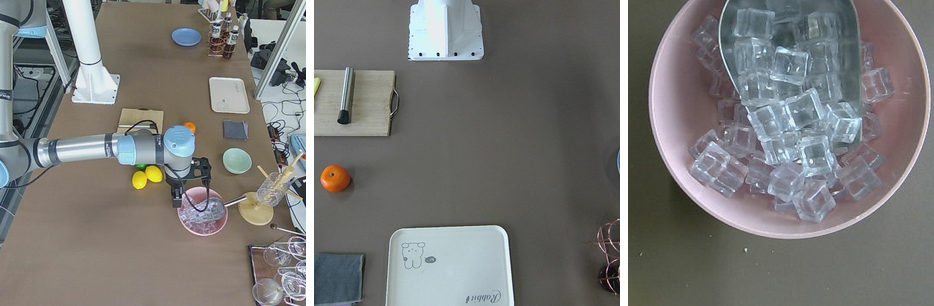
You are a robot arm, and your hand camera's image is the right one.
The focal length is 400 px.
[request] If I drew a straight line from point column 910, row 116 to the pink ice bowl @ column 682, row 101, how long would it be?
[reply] 17.8 cm
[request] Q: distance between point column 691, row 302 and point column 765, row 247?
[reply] 8.6 cm
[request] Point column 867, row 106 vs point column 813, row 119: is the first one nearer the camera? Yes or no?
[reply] no
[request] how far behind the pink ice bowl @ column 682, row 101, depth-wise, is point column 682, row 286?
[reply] 5.5 cm
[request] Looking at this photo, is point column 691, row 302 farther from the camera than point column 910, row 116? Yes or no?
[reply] yes
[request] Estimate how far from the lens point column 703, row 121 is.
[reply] 34.8 cm
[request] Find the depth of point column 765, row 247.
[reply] 37.9 cm
